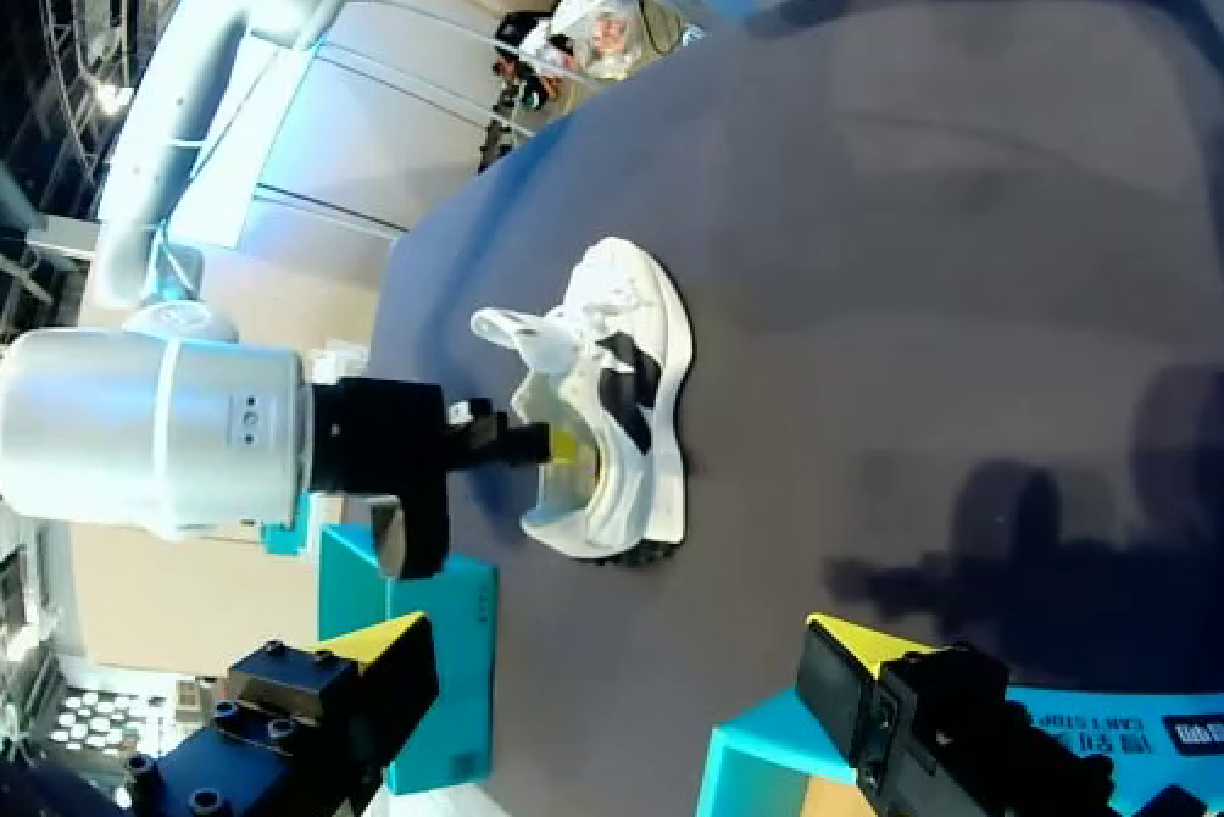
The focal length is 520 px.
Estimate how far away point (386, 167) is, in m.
2.08
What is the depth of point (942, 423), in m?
0.28
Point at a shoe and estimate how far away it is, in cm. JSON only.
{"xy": [610, 354], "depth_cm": 40.3}
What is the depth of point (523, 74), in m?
2.23
